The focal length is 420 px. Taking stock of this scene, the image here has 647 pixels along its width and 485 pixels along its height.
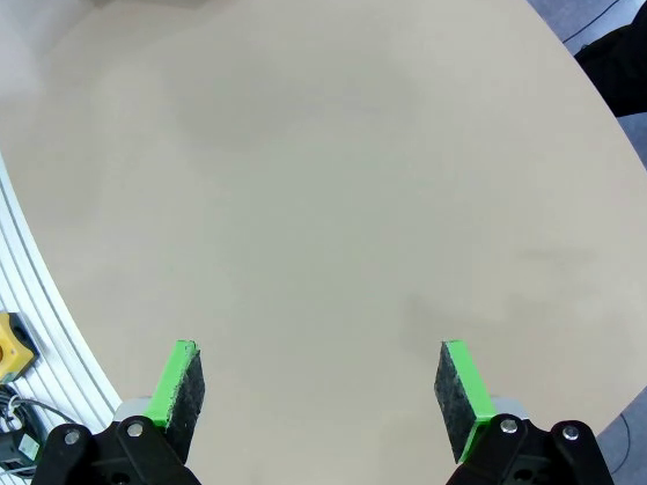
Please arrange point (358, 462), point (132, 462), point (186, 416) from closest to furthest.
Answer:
1. point (132, 462)
2. point (186, 416)
3. point (358, 462)

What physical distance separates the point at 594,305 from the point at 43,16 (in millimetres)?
730

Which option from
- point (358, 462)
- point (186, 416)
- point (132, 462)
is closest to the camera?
point (132, 462)

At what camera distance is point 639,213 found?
1.208 ft

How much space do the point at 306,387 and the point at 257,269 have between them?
115 millimetres

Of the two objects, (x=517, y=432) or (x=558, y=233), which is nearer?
(x=517, y=432)

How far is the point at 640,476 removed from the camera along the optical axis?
114.9 centimetres

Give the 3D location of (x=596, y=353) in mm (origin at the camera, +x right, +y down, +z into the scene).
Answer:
(284, 114, 359)

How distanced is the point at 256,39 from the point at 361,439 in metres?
0.40

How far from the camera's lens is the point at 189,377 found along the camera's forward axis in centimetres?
11.9

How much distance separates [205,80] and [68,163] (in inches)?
6.69

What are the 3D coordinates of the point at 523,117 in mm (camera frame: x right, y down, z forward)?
(201, -127, 376)

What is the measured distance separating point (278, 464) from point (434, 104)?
0.37m

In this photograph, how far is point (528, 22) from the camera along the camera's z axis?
38.2cm

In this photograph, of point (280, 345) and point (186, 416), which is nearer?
point (186, 416)

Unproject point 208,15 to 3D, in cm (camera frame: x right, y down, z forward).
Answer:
(-12.0, -23.8, 38.3)

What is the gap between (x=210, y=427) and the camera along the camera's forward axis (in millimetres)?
360

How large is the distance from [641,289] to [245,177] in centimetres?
43.4

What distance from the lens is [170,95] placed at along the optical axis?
0.38 m

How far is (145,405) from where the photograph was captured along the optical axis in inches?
3.97

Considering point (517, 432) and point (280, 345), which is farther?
point (280, 345)

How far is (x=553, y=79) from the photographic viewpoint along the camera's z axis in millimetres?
378

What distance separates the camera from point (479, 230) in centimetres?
36.9
